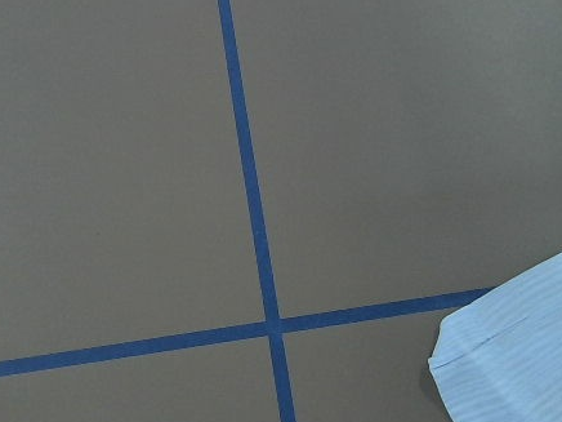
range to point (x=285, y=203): 448 mm
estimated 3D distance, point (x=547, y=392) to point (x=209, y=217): 262 mm
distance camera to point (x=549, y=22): 504 mm
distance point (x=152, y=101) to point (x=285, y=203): 134 mm
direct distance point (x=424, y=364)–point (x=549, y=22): 302 mm
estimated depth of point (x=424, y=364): 420 mm
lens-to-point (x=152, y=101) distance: 468 mm
